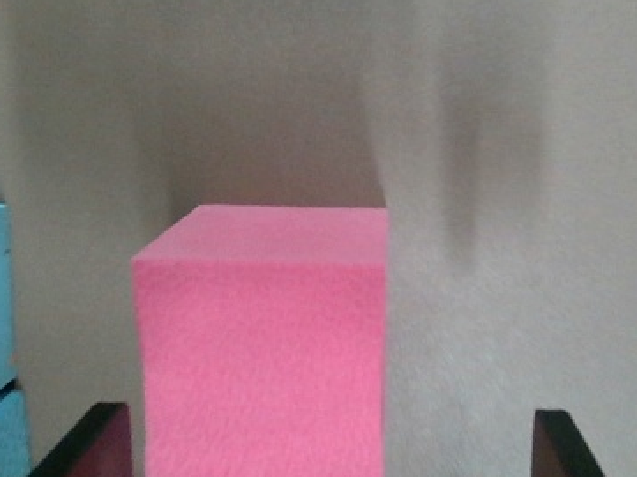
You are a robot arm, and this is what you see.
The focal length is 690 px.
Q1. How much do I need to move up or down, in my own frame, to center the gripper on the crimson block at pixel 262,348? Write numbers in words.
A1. Three centimetres up

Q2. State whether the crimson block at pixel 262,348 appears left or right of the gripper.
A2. Left

